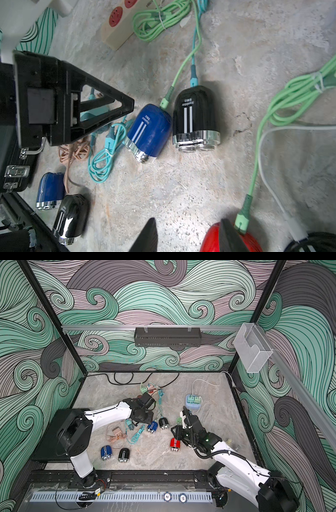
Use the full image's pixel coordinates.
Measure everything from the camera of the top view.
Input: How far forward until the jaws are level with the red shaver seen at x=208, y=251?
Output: That'd be 3.0 cm.
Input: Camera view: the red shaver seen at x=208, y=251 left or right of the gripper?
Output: It's right for the red shaver seen at x=208, y=251.
